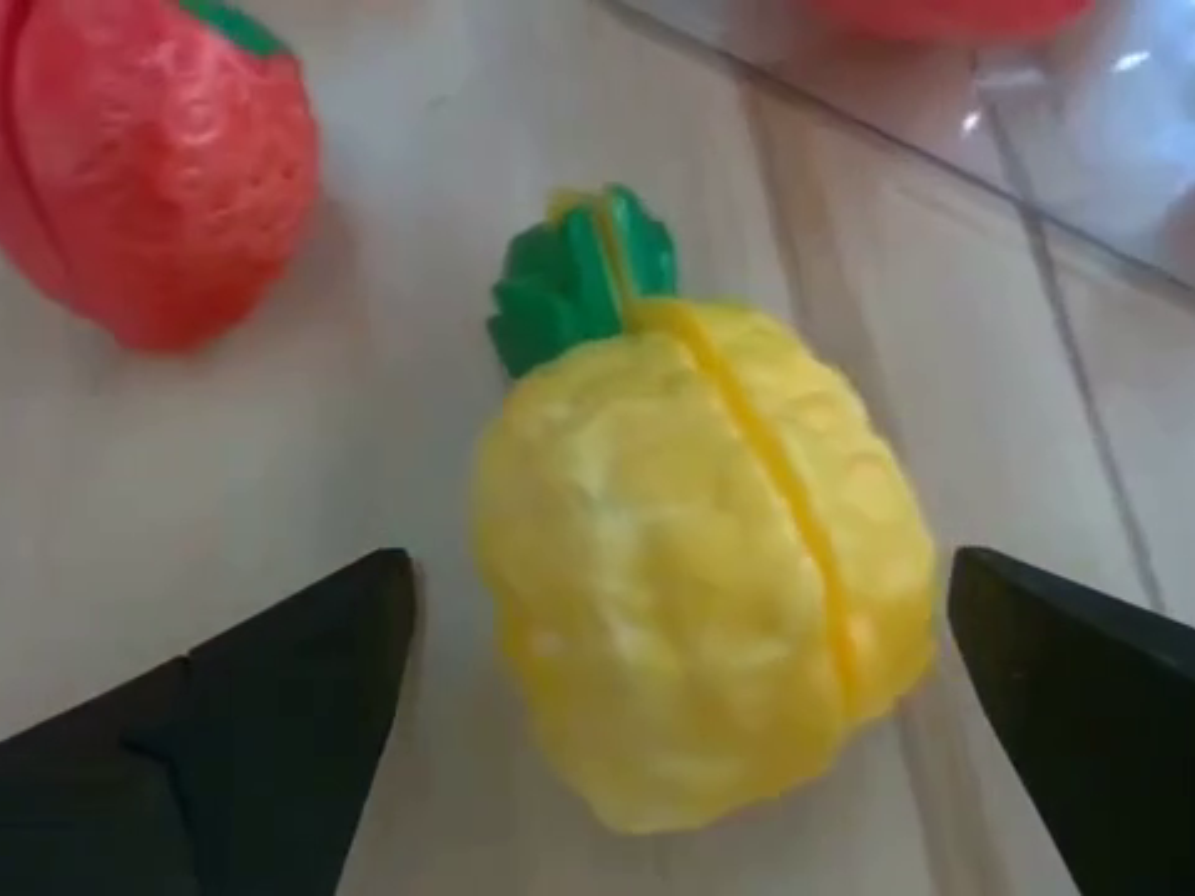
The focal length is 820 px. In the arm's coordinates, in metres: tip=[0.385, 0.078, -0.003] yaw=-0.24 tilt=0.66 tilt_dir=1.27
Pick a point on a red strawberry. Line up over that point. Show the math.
Red strawberry: pixel (110, 163)
Where the gripper would land: (708, 583)
Gap right in the picture ≈ -0.069 m
Gap up in the picture ≈ 0.040 m
Picture right, in the arm's axes = (cos(yaw), sin(yaw)) = (cos(-0.24), sin(-0.24)) = (0.971, -0.238)
Picture up, in the arm's axes = (-sin(yaw), cos(yaw)) = (0.238, 0.971)
Move = gap right × picture right + gap up × picture up = -0.069 × (0.971, -0.238) + 0.040 × (0.238, 0.971) = (-0.057, 0.055) m
Goal = tip + move = (0.385, 0.078) + (-0.057, 0.055) = (0.328, 0.133) m
Distance to move = √((-0.057)² + 0.055²) = 0.079 m
Already lined up (within 0.02 m)? 0.079 ≥ 0.02, so no
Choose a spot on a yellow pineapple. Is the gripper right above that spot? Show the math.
Yellow pineapple: pixel (693, 598)
Where the gripper would land: (708, 583)
Gap right in the picture ≈ -0.007 m
Gap up in the picture ≈ -0.007 m
Picture right, in the arm's axes = (cos(yaw), sin(yaw)) = (cos(-0.24), sin(-0.24)) = (0.971, -0.238)
Picture up, in the arm's axes = (-sin(yaw), cos(yaw)) = (0.238, 0.971)
Move = gap right × picture right + gap up × picture up = -0.007 × (0.971, -0.238) + (-0.007) × (0.238, 0.971) = (-0.008, -0.005) m
Goal = tip + move = (0.385, 0.078) + (-0.008, -0.005) = (0.377, 0.073) m
Distance to move = √((-0.008)² + (-0.005)²) = 0.009 m
Lined up (within 0.02 m)? 0.009 < 0.02, so yes
